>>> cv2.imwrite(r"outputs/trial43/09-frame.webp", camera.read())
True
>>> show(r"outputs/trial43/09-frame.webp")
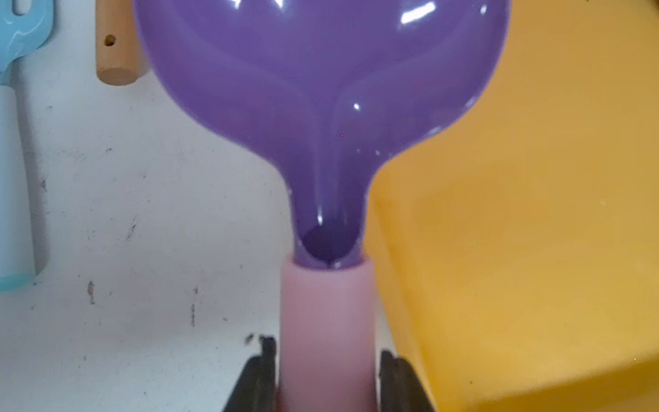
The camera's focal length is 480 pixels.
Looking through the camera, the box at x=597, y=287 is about 24.7 cm away.
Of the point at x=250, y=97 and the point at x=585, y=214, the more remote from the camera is the point at x=585, y=214.
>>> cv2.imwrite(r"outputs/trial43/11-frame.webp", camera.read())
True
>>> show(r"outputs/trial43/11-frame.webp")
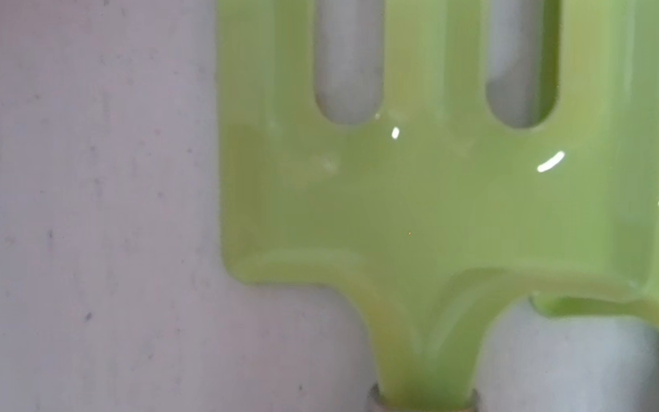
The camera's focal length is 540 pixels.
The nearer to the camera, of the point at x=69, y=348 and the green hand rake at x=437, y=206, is the green hand rake at x=437, y=206.
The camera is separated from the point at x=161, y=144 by 9.4 cm.
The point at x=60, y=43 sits 9.5 cm from the camera.
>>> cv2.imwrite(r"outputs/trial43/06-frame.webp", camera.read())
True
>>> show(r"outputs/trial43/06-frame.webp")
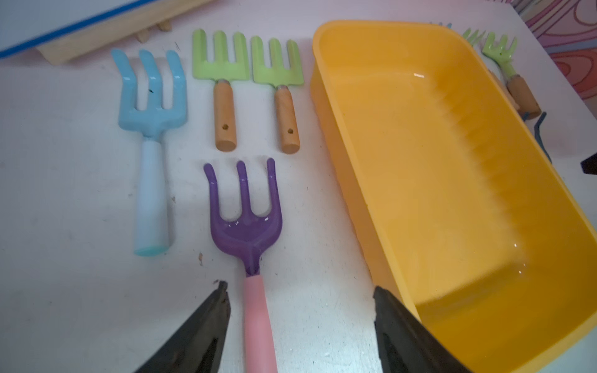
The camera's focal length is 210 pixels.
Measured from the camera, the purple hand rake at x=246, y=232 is 20.4 cm away.
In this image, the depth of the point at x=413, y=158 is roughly 28.8 cm.
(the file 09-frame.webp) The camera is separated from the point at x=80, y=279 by 25.8 cm.
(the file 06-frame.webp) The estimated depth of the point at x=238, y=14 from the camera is 31.9 cm.
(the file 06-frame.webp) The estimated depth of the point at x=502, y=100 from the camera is 27.3 cm.
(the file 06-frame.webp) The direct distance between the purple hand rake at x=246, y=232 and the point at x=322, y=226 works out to 8.3 cm.
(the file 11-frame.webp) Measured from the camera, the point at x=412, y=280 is 8.0 cm away.
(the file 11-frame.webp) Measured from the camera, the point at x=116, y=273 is 9.8 cm away.
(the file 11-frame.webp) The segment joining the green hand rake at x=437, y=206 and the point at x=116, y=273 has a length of 5.7 cm.
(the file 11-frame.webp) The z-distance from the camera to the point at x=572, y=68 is 7.5 cm.
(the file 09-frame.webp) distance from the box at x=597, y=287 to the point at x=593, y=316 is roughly 1.3 cm
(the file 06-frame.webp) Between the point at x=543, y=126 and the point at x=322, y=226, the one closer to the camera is the point at x=322, y=226.
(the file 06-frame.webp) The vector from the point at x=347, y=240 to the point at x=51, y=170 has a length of 29.6 cm.
